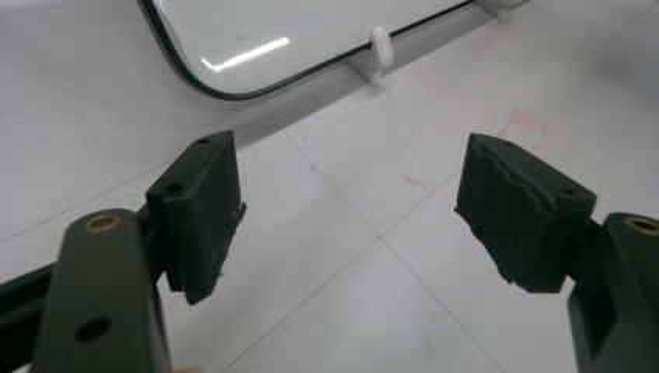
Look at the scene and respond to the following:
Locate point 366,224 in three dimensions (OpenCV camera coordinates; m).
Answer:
(0.018, 0.019, 0.168)

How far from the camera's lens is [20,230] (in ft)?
0.44

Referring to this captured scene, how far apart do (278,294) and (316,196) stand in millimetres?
51

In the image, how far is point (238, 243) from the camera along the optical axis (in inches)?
5.91

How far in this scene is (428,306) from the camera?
0.15 meters

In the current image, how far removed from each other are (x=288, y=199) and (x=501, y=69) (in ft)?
0.68

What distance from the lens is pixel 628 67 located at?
1.008ft

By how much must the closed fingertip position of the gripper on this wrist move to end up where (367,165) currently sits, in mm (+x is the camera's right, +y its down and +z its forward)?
(16, -7, 79)

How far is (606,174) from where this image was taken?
0.23 metres

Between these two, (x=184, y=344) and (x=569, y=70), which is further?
(x=569, y=70)

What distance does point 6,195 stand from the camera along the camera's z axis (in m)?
0.14

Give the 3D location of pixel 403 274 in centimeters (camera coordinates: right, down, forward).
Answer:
(3.4, 4.1, 15.8)

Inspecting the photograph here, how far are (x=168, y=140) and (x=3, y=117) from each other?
74mm

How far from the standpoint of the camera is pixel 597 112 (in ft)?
0.85

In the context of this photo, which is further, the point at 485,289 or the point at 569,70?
the point at 569,70

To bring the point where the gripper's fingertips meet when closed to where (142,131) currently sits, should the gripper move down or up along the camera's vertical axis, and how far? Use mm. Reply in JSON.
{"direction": "up", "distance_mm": 23}

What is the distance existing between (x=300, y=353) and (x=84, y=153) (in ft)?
0.44

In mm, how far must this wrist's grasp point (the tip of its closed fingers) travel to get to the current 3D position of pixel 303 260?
60

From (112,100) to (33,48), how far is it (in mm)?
56

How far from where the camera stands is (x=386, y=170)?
0.19 meters

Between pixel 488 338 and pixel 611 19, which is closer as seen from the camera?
pixel 488 338

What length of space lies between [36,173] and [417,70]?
225 millimetres

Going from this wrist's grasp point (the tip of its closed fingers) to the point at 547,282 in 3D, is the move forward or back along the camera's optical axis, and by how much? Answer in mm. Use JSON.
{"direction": "back", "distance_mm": 26}

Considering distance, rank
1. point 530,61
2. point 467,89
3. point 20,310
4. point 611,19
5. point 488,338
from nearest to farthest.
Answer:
point 20,310 < point 488,338 < point 467,89 < point 530,61 < point 611,19

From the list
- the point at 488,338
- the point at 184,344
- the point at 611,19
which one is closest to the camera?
the point at 184,344

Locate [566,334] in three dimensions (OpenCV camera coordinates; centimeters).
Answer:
(11.2, 7.0, 15.8)

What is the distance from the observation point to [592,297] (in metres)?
0.07
